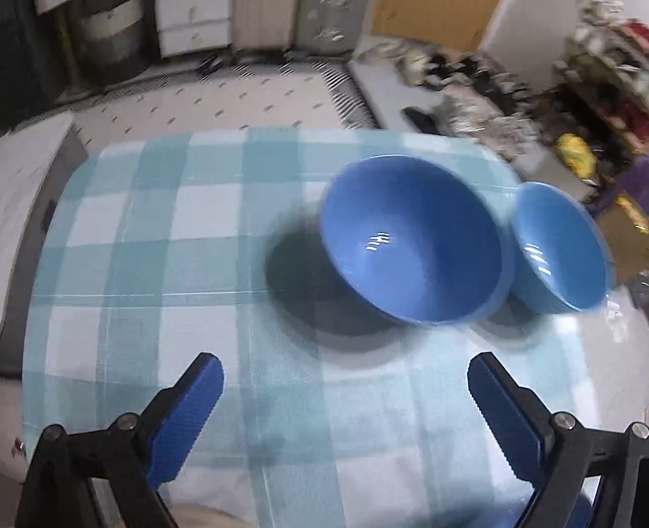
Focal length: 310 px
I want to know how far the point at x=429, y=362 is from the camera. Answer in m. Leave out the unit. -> 0.272
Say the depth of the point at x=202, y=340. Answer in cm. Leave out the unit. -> 25.7
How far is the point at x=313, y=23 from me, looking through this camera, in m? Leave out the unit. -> 1.152
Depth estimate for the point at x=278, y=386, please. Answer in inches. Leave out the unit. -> 9.8
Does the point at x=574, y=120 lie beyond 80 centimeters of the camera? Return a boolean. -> true
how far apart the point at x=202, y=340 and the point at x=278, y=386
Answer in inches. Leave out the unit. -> 3.1
